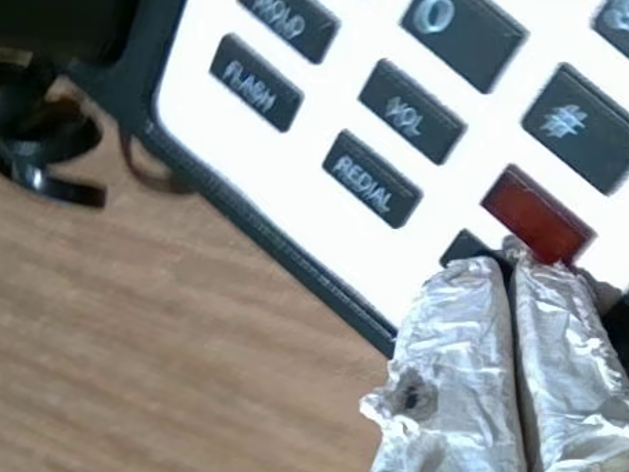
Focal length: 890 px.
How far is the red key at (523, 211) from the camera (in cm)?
12.1
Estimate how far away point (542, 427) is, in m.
0.100
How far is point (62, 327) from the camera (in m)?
0.211
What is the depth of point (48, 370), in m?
0.217
